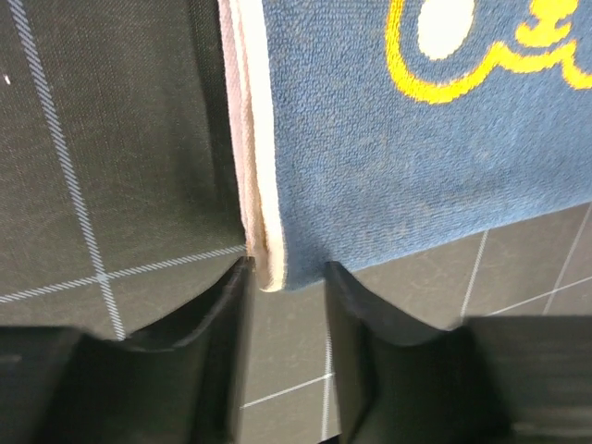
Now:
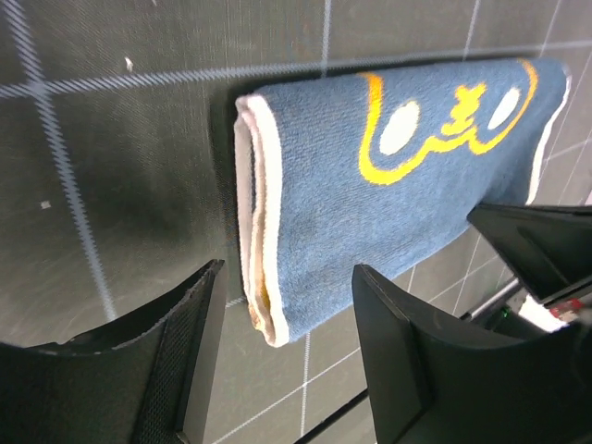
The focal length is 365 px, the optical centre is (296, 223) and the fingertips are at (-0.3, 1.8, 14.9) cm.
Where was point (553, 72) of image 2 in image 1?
out of view
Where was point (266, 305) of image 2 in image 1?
[263, 240]
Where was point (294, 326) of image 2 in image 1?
[296, 272]
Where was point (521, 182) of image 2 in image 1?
out of view
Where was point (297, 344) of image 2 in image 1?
[316, 322]
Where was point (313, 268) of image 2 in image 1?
[323, 201]
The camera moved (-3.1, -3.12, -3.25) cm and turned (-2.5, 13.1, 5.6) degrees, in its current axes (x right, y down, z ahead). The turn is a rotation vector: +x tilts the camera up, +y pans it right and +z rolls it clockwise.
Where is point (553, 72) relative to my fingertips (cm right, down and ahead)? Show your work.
Same point in image 1: out of view, so can't triangulate
Depth ≈ 24.0 cm
Right of the camera ≈ 17.2 cm
Down from the camera ≈ -10.1 cm
Offset = (right, down, depth) - fingertips = (17.2, -10.1, 24.0) - (-0.3, 1.8, 14.9) = (17.5, -11.9, 9.1) cm
Between the fingers? no
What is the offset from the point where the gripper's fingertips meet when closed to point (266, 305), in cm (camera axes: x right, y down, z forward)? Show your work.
Same point in image 1: (263, 240)
Lens distortion: small
With the camera's turn undone = (263, 240) rotated by (2.5, -13.1, -5.6) degrees = (177, 232)
Disparity in x = 177 - 266 = -89 px
Pixels from centre = 177 - 296 = -119 px
Depth = (focal length * move right - pixels from centre * move ahead) / disparity = (365 * (-3.1) - (-119) * (-3.25)) / (-89) = (-1131.5 - 386.75) / (-89) = -1518.25 / (-89) = 17.1 cm
Right of the camera = (x - centre x) * depth / focal length = (266 - 296) * 17.1 / 365 = -1.4 cm
Down from the camera = (y - centre y) * depth / focal length = (305 - 223) * 17.1 / 365 = 3.8 cm
Offset = (right, down, depth) - fingertips = (-1.4, 3.8, 17.1) - (-0.3, 1.8, 14.9) = (-1.1, 2.0, 2.2) cm
Between the fingers? no
